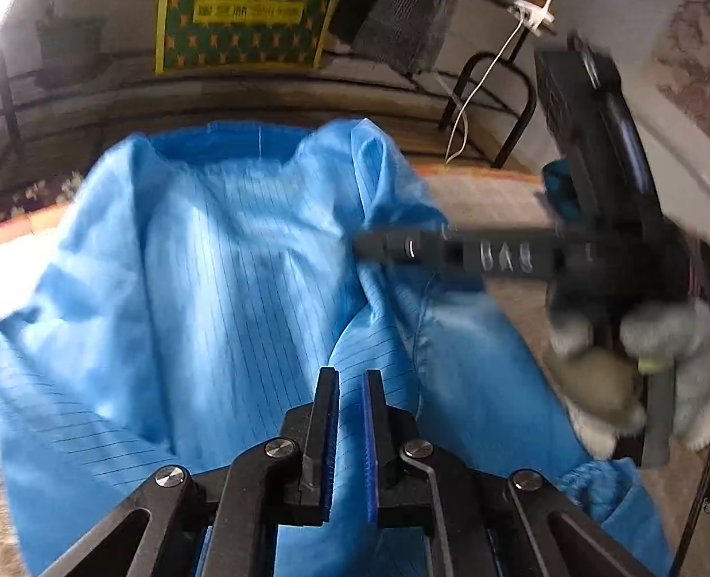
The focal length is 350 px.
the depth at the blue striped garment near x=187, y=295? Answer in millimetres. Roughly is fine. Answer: Around 162 millimeters
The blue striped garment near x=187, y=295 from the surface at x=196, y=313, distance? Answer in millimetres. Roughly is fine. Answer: Around 12 millimeters
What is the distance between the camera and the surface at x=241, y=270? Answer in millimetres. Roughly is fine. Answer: Around 170 millimeters
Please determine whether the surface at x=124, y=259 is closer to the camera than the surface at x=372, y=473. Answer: No
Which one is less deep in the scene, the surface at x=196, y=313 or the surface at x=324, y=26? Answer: The surface at x=196, y=313
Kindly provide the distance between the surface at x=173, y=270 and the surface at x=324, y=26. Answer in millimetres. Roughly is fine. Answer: Around 649 millimeters
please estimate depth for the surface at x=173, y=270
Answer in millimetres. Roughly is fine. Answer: Around 167 millimeters
